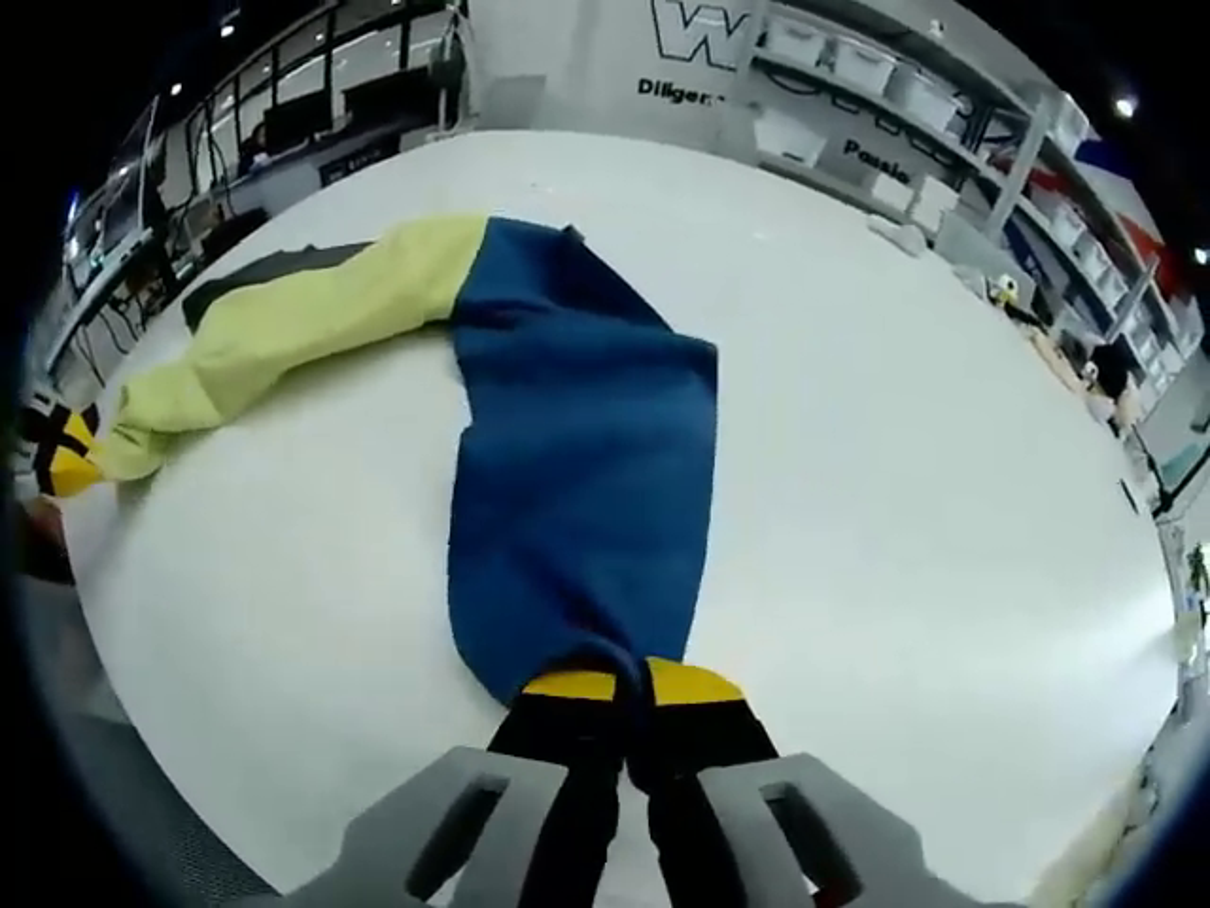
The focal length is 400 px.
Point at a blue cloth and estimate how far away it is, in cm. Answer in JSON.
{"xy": [587, 454], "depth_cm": 15.4}
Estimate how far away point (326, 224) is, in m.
0.31
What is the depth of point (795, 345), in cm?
24.1
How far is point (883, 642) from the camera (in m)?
0.13
